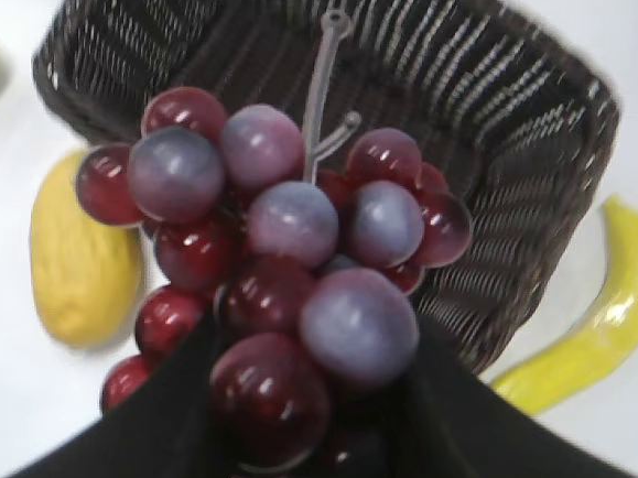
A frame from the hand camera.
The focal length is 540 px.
**I need to know if the spot at (365, 173) is closer than 10 inches to the camera.**
yes

**Given the spot at (313, 30) and the spot at (540, 214), return the one closer to the camera.**
the spot at (540, 214)

**From the camera, how far is the spot at (283, 220)? No need to be exact. Don't use digits.**
four inches

**Depth-wise, which is further back, the spot at (604, 437) or the spot at (393, 375)?**
the spot at (604, 437)

